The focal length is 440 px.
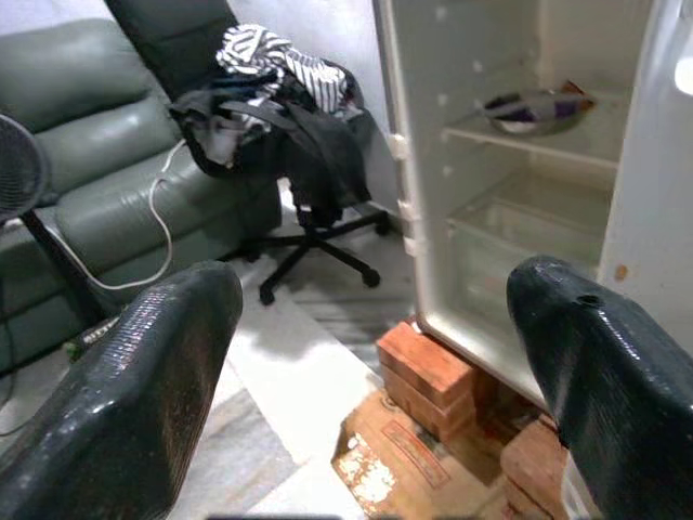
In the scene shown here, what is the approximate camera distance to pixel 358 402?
3.547 ft

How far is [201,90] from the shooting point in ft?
3.695

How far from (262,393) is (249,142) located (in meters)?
0.665

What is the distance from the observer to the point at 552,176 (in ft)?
2.938

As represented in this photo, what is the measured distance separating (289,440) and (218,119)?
32.56 inches

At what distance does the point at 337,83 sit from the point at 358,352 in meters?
0.789

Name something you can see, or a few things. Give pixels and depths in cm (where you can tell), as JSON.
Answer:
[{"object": "metal bowl", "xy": [536, 107], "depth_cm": 64.6}, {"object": "clear drawer", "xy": [521, 233]}, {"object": "green sofa", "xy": [88, 140]}]

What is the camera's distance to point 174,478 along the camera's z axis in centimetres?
6.9

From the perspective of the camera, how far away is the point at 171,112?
1.119 m

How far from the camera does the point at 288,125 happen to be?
1111 millimetres

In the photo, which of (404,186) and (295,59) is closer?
(404,186)

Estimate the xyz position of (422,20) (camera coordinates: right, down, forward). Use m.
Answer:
(0.108, -0.350, 0.638)

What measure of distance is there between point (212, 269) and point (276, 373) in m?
1.176

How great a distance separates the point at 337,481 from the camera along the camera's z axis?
93.3 centimetres

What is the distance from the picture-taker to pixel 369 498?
2.922 ft

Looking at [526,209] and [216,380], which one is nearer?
[216,380]

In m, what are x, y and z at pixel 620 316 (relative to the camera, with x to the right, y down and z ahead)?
(0.043, 0.009, 0.068)

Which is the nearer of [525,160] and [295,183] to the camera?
[525,160]
